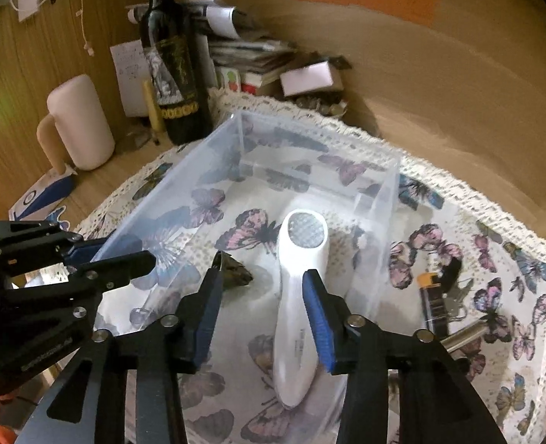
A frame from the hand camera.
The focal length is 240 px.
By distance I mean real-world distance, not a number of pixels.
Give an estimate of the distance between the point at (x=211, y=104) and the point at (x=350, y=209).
252 mm.
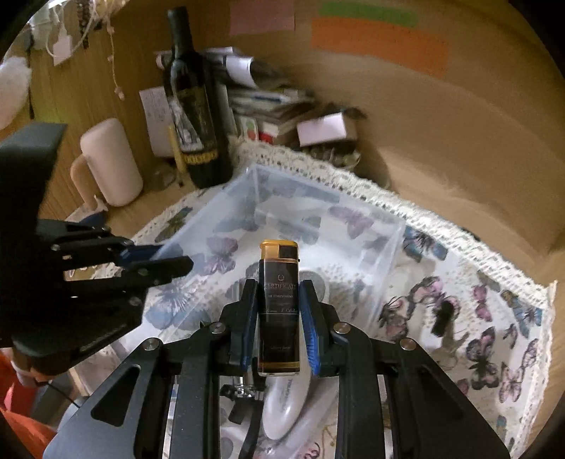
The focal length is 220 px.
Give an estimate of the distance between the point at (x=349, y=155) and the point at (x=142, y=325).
336 mm.
